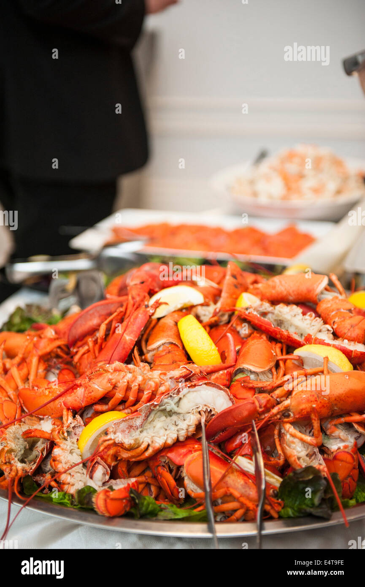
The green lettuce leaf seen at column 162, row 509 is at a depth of six hundred thirty-two millimetres.
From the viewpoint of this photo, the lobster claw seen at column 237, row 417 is six hundred thirty-six millimetres away.
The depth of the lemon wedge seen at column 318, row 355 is six hundred ninety-three millimetres.
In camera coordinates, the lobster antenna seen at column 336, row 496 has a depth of six hundred seven millimetres.
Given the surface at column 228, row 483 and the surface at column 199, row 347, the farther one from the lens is the surface at column 199, row 347.
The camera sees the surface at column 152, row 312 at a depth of seven hundred eighty-eight millimetres.
